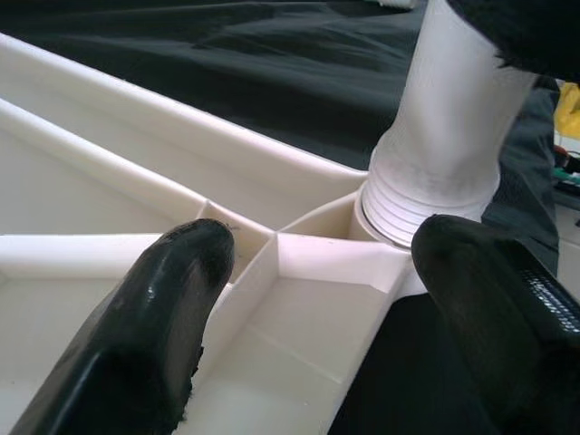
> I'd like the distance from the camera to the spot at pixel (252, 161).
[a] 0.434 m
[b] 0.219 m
b
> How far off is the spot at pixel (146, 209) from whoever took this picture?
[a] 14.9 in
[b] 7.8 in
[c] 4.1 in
b
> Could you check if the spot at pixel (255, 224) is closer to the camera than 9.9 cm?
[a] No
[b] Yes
a
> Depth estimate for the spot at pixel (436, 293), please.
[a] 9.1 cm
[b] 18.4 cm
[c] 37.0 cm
a
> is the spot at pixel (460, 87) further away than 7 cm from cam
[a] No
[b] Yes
b
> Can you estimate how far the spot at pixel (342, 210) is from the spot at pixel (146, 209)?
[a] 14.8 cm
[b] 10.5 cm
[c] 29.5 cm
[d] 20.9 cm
b
